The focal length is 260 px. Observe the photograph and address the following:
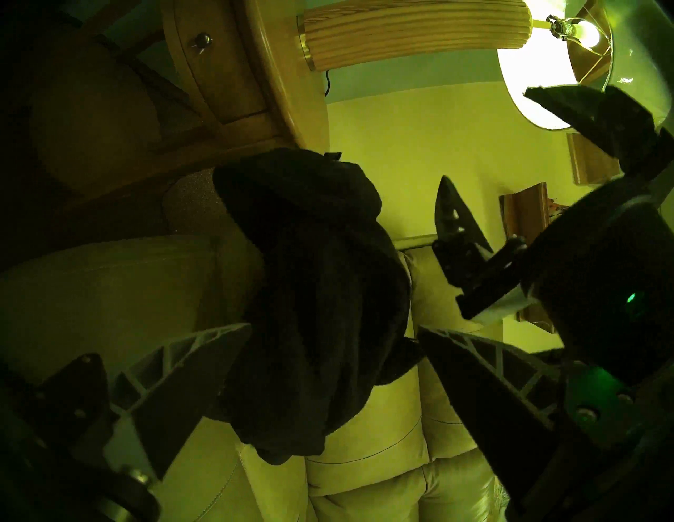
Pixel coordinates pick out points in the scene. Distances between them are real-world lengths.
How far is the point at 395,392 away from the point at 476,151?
3.659 feet

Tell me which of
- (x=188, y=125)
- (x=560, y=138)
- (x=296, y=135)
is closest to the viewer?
(x=296, y=135)

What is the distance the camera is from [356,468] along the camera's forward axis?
2.079ft

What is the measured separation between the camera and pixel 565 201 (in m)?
1.080

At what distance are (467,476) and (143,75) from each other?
1737 mm

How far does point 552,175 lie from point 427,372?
1.135 meters

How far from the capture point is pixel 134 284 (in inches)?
6.77

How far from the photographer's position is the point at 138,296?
0.173 m

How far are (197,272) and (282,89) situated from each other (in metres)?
0.233

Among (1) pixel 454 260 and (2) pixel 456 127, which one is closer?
(1) pixel 454 260

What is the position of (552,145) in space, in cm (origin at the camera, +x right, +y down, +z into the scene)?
(107.4, -56.5, 107.4)

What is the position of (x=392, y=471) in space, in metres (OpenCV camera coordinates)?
(0.170, 0.631, 0.677)

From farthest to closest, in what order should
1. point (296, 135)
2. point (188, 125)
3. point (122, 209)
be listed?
point (188, 125) → point (122, 209) → point (296, 135)

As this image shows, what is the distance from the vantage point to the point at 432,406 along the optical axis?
0.728 m

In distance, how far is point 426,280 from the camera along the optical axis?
714 millimetres

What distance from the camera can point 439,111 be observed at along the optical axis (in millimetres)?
1159

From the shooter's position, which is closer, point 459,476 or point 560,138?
point 459,476

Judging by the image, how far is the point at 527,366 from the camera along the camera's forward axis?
0.066 meters

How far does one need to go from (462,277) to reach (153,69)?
3.816 feet

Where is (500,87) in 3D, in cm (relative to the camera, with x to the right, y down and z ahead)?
(82.8, -86.0, 110.0)

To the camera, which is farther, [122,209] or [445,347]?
[122,209]

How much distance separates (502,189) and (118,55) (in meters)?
1.517

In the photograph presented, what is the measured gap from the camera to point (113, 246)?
0.170 metres
